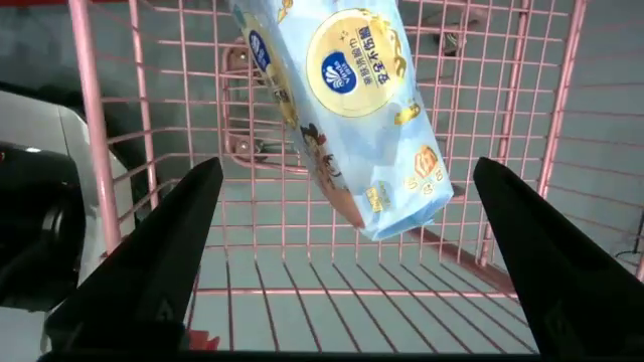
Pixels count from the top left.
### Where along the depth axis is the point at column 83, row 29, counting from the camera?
0.145 m

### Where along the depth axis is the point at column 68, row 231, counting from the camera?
0.644 m

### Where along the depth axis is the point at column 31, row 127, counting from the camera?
0.604 m

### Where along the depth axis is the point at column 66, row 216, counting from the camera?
0.637 m

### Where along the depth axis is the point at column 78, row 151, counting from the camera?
0.629 m

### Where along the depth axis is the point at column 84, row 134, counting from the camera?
0.617 m

